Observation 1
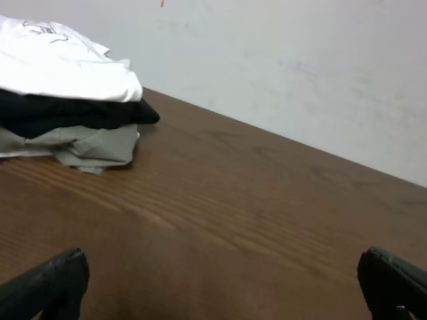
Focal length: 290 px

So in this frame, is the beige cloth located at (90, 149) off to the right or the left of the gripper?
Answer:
left
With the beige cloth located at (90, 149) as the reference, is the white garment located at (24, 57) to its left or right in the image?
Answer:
left
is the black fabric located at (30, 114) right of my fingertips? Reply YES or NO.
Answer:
NO
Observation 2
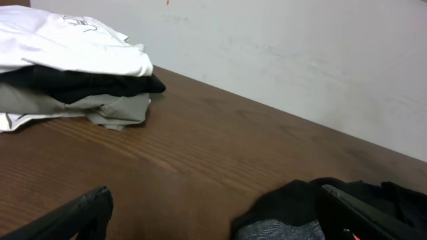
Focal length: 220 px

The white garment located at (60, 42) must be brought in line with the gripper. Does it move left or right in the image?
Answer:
right
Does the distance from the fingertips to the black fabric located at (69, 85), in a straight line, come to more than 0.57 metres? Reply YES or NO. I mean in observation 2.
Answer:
NO
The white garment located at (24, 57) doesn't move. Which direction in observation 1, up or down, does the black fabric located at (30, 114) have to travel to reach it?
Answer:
up
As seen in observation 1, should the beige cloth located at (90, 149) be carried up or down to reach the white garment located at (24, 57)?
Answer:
up
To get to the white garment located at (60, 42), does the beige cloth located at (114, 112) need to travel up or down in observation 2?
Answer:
up
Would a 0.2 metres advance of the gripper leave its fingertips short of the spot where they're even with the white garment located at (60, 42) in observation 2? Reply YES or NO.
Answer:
YES
